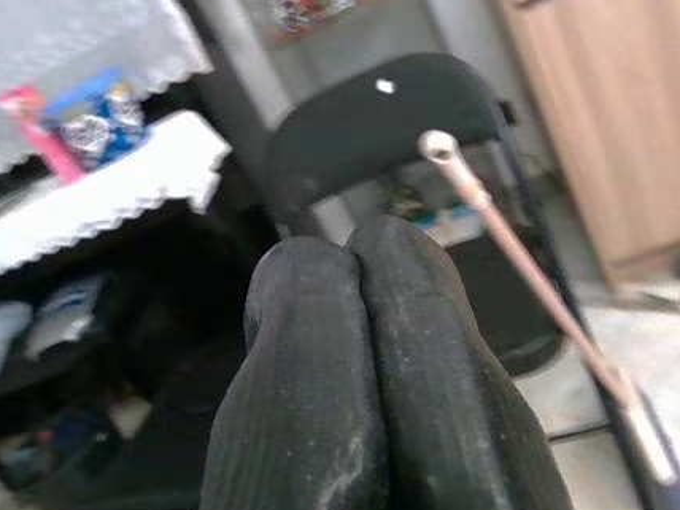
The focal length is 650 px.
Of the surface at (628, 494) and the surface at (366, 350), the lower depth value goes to the surface at (366, 350).
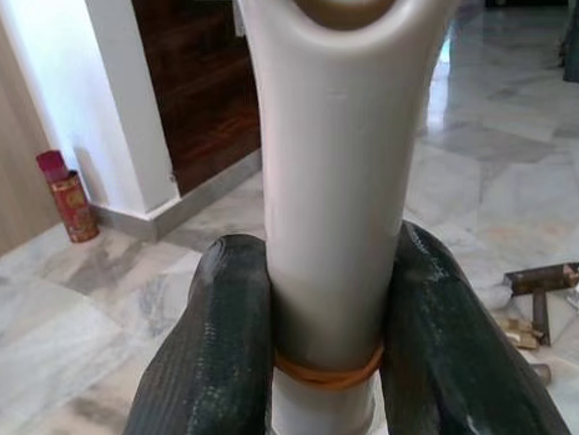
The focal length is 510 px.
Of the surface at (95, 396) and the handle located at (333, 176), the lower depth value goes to the handle located at (333, 176).
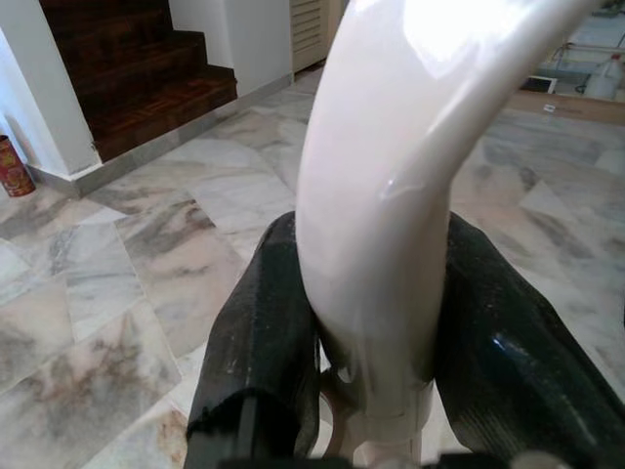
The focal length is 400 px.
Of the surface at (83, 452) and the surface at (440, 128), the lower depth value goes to the surface at (440, 128).
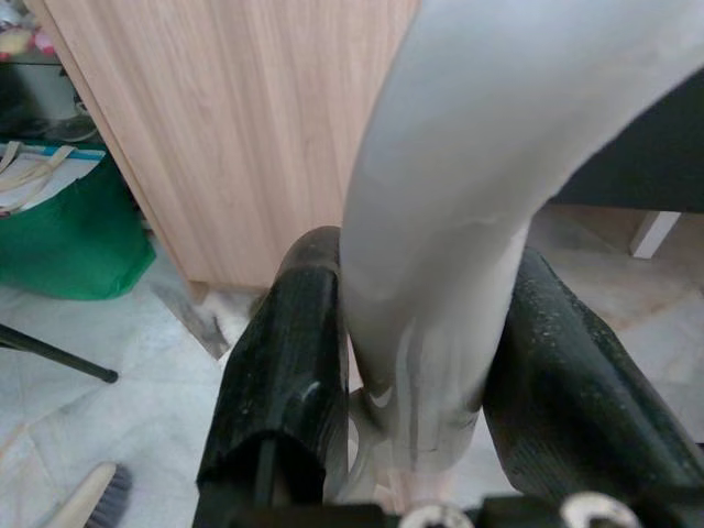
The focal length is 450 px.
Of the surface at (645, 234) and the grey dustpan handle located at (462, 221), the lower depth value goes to the grey dustpan handle located at (462, 221).
